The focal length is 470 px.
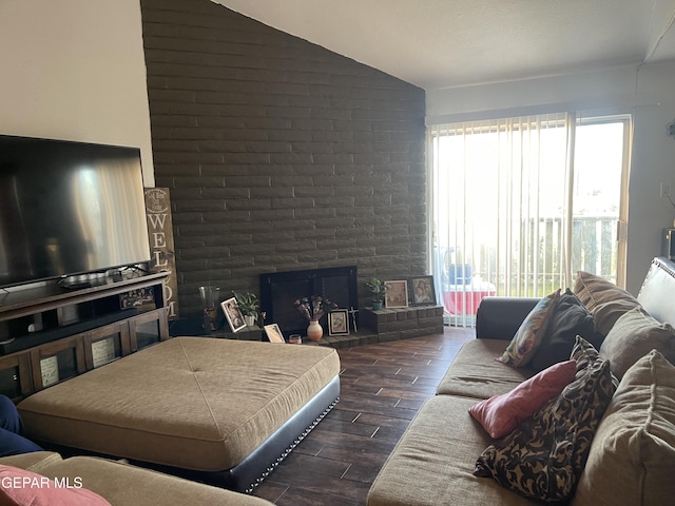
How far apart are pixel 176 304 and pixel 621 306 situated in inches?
125

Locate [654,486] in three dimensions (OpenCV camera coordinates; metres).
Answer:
(0.65, 0.48, 0.96)

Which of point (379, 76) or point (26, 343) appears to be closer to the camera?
point (26, 343)

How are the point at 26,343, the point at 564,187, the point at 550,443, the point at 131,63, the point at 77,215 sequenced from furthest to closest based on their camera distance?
the point at 564,187
the point at 131,63
the point at 77,215
the point at 26,343
the point at 550,443

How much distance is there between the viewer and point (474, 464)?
5.15ft

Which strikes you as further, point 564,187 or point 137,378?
point 564,187

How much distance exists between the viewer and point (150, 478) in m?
1.55

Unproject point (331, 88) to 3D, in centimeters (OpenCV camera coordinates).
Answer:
(-5, -153, 435)

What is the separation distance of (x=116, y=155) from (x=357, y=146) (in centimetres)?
217

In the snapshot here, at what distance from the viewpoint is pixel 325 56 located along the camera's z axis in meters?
4.29

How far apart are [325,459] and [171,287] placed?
84.4 inches

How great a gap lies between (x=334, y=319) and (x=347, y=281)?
40cm

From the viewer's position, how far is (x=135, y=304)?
3340 millimetres

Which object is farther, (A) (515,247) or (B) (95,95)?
(A) (515,247)

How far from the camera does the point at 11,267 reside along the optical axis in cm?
250

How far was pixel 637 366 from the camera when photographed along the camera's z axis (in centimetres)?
135

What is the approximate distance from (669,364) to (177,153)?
3613mm

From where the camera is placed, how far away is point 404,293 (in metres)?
4.61

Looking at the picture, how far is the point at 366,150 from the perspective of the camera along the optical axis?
454 cm

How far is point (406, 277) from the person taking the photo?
473 cm

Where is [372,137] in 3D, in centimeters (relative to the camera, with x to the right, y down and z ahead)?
(34, -112, 455)

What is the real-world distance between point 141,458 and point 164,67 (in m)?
3.01

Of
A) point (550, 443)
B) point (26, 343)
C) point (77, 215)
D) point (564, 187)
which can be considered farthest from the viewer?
point (564, 187)
